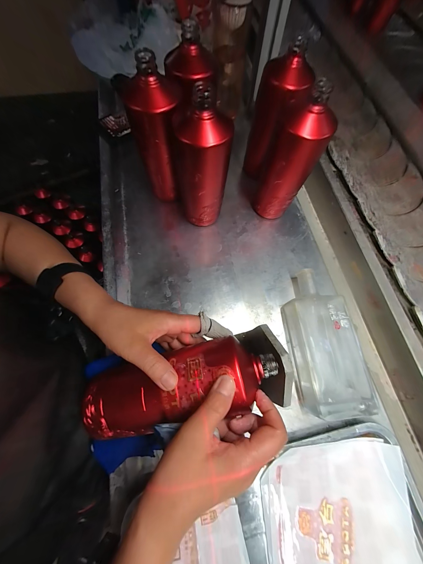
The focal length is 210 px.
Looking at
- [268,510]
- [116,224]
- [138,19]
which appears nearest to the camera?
[268,510]

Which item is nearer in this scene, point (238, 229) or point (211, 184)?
point (211, 184)

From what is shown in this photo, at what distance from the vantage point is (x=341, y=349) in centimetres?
30.9

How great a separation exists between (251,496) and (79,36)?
3.232 ft

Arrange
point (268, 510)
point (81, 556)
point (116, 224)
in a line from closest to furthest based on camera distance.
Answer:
point (81, 556)
point (268, 510)
point (116, 224)

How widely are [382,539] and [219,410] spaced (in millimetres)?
323

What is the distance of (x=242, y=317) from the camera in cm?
36.8

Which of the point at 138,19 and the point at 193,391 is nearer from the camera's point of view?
the point at 193,391

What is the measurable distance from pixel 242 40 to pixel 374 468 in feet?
2.656

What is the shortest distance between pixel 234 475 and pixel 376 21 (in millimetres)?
1277

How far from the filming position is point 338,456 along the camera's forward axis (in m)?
0.293

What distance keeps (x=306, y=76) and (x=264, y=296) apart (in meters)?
0.375

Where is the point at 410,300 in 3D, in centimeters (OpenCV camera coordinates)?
(34.5, 3.3, 36.0)

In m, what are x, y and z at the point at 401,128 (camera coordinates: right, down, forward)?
(0.492, -0.397, 0.539)

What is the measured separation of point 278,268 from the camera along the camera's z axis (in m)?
0.402

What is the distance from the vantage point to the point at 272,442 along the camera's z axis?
0.178 metres

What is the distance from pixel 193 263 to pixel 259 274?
0.128 metres

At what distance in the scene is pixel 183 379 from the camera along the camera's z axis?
210 mm

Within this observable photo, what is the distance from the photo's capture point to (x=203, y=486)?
162 mm

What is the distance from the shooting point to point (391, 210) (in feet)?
1.392

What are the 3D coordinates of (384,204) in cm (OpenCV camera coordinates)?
(35.5, -15.8, 42.7)

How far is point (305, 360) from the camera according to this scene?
12.43 inches

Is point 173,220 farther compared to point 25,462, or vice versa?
point 173,220
